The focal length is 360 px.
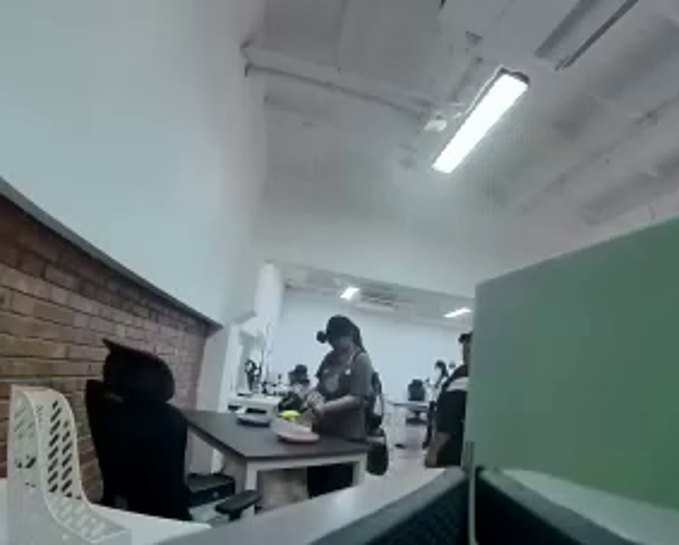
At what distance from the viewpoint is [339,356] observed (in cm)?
250.8

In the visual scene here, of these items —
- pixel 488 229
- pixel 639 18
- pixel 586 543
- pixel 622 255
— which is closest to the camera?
pixel 586 543

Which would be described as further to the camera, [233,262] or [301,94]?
[233,262]

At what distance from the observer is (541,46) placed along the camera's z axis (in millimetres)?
1467

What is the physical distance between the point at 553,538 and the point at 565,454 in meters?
0.173

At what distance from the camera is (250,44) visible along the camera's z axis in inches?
78.77

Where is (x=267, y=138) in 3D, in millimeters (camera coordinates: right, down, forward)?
(-698, -1227, 3401)

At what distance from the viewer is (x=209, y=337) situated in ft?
10.855

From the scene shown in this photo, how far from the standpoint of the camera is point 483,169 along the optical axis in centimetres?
356.2

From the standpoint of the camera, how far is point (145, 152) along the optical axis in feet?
4.403

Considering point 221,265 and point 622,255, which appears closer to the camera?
point 622,255

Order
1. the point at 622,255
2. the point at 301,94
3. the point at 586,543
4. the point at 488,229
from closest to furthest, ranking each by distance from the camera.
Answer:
the point at 586,543 → the point at 622,255 → the point at 301,94 → the point at 488,229

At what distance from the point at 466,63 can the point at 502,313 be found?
85.35 inches

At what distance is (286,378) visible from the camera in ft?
19.033

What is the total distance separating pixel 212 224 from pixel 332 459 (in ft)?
5.257

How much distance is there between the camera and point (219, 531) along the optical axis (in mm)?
72

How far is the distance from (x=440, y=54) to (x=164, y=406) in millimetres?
2470

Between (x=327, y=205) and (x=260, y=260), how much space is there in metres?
0.863

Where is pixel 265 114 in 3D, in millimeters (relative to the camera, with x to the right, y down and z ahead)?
(-663, -1307, 3042)

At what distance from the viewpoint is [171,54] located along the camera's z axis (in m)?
1.273

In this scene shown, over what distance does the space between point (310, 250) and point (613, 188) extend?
3371mm

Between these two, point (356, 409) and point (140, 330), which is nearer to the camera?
point (140, 330)

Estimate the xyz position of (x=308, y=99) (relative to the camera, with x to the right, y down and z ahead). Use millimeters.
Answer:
(-292, -1338, 2798)
